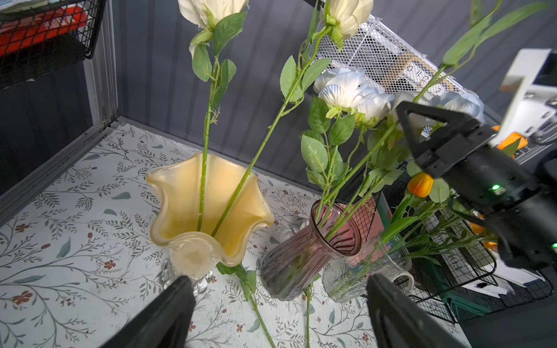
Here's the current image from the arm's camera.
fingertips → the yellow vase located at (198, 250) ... 14.9 cm
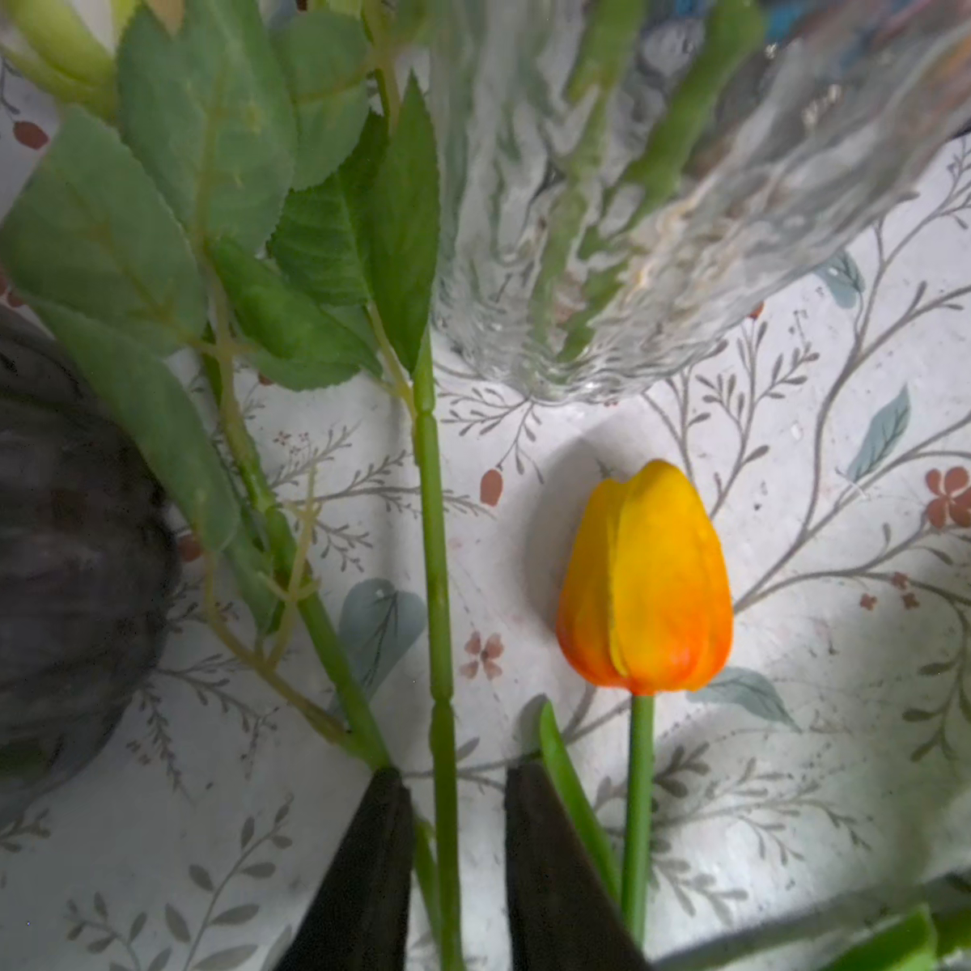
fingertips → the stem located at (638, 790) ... 4.7 cm
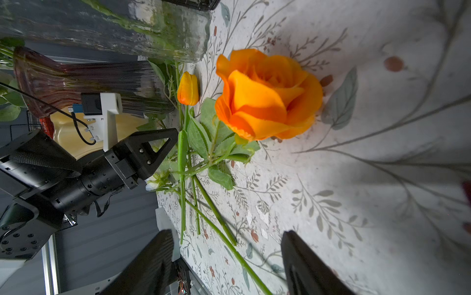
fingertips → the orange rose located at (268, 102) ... 7.5 cm
